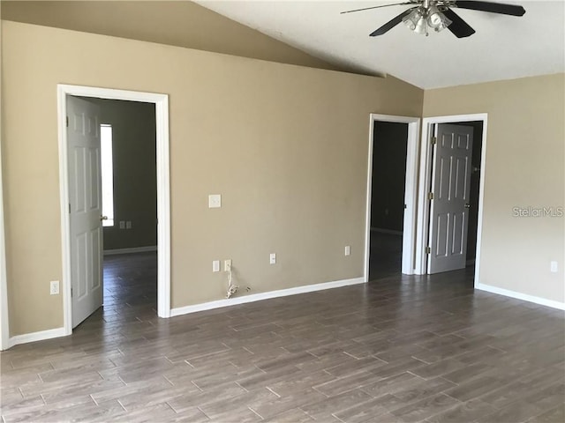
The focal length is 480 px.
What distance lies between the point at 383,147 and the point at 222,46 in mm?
6025

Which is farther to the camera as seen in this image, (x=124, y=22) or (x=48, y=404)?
(x=124, y=22)

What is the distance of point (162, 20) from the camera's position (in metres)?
4.88

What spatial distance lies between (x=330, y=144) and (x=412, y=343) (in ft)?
8.09

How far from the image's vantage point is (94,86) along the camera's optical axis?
13.2 feet

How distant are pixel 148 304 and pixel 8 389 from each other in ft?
6.35

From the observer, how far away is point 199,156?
4.66 metres

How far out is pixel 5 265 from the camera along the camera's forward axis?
3.70 meters

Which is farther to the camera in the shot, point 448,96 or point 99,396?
point 448,96

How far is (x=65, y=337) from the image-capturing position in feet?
13.2

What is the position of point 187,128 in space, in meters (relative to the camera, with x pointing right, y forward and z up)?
(-0.89, 4.55, 0.79)

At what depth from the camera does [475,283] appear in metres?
5.88

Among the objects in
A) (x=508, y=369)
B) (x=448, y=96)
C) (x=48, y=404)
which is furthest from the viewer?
(x=448, y=96)

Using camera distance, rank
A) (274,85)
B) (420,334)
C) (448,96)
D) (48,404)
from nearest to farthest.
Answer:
(48,404) → (420,334) → (274,85) → (448,96)

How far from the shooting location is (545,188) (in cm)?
517

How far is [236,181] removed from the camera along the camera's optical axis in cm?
493

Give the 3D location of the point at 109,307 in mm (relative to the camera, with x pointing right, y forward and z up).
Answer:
(-1744, 4863, -972)

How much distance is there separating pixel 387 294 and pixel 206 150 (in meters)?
2.63

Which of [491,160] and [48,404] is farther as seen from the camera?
[491,160]

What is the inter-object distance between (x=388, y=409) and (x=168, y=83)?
326cm

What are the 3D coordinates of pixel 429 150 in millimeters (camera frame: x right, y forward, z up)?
(1932, 6355, 806)

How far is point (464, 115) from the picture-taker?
5891mm

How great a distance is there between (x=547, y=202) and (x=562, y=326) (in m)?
1.34
